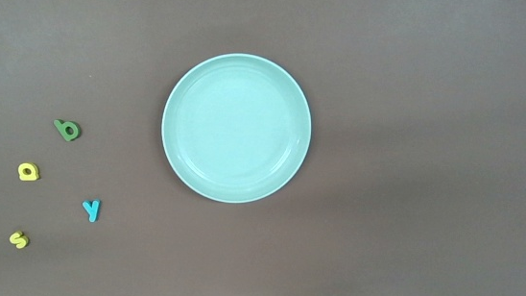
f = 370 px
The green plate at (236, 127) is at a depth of 51.4 cm.
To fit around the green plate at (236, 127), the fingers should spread 19.9 cm.
